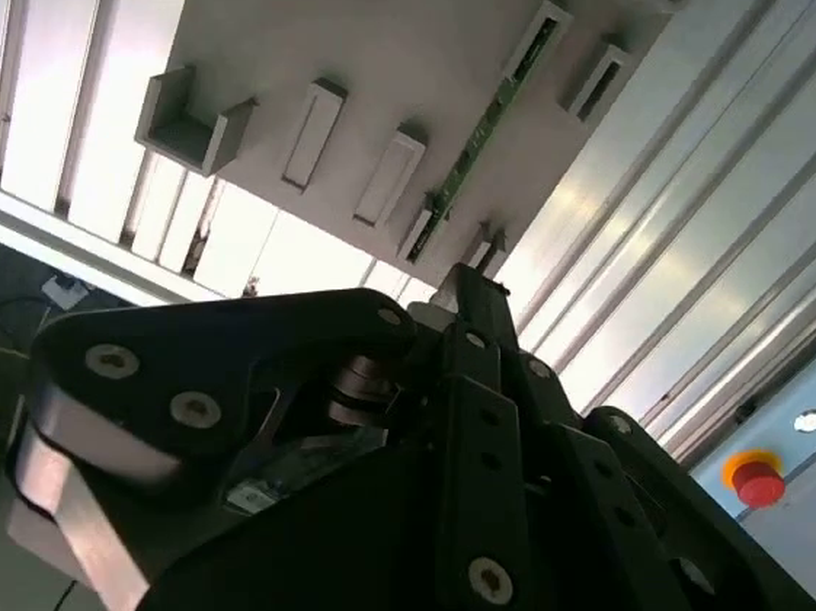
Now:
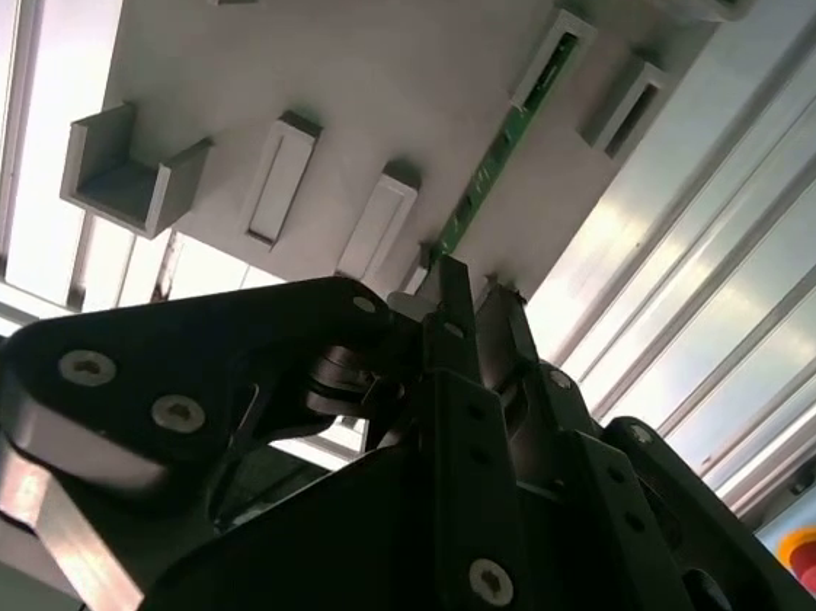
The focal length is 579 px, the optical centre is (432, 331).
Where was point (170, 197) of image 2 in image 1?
[224, 143]
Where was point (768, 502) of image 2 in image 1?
[717, 433]
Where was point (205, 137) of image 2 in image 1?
[251, 97]
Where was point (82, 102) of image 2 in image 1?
[148, 65]
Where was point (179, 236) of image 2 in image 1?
[221, 183]
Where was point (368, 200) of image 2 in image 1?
[384, 153]
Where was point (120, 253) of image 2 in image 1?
[169, 194]
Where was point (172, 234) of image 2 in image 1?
[214, 182]
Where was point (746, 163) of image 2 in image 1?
[695, 132]
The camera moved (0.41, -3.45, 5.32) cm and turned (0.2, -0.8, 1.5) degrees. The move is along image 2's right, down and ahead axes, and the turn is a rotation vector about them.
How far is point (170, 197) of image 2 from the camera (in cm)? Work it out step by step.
Same point in image 1: (224, 143)
Lens distortion: small
Without the rotation = (224, 143) rotated by (-0.2, 0.8, -1.5) degrees = (229, 152)
Disparity in x = 229 − 170 = 59 px
Pixels from centre = 229 − 432 = -203 px
Depth = (focal length × move right − pixels from centre × move ahead) / disparity = (579 × 0.41 − (-203) × 5.32) / 59 = (237.39 − (-1079.96)) / 59 = 1317.35 / 59 = 22.3 cm
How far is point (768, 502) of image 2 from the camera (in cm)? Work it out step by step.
Same point in image 1: (717, 433)
Lens distortion: small
Without the rotation = (717, 433) rotated by (-0.2, 0.8, -1.5) degrees = (730, 428)
Disparity in y = 428 − 502 = -74 px
Pixels from centre = 428 − 331 = 97 px
Depth = (focal length × move down − pixels from centre × move ahead) / disparity = (579 × (-3.45) − 97 × 5.32) / (-74) = (-1997.55 − 516.04) / (-74) = -2513.59 / (-74) = 34.0 cm
